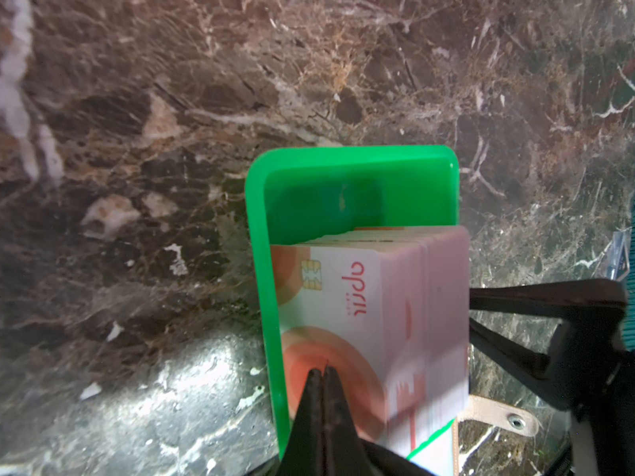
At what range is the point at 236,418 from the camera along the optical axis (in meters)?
0.124

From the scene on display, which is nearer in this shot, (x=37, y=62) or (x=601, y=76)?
(x=37, y=62)

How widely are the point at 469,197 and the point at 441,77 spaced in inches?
3.07

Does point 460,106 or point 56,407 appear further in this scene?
point 460,106

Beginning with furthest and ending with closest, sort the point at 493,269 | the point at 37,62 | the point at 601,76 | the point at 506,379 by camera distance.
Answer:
the point at 601,76 → the point at 506,379 → the point at 493,269 → the point at 37,62

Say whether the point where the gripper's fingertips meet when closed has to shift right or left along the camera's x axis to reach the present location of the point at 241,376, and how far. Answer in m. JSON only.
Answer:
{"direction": "left", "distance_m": 0.036}

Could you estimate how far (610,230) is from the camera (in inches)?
13.38

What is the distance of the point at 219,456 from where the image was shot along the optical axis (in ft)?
0.401

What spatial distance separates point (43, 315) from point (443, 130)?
0.682 ft

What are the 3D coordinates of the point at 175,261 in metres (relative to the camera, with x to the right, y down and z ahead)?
(-0.055, 0.008, 0.105)

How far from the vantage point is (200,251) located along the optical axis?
0.357 ft

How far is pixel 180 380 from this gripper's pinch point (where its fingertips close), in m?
0.059

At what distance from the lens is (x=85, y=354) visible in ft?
0.311

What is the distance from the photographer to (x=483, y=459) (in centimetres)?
24.0

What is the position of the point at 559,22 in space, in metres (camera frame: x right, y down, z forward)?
(0.212, -0.177, 0.225)

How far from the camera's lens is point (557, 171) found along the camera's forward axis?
9.90 inches

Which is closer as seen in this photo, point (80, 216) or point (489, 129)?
point (80, 216)

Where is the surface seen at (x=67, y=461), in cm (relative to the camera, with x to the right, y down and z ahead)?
(-8.7, 7.3, 9.6)

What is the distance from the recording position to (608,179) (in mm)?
317

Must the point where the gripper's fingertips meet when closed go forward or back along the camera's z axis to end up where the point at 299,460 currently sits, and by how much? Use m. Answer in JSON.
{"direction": "back", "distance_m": 0.036}

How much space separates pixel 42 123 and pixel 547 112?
332 mm

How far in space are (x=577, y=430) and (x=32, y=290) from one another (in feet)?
0.686

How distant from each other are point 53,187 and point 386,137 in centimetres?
14.2

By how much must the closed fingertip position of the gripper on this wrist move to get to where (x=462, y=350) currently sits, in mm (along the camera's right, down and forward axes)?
(54, -8, 6)

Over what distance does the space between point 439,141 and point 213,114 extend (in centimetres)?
13.5

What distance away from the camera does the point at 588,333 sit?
0.108 m

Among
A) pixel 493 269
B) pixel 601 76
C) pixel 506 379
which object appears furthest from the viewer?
pixel 601 76
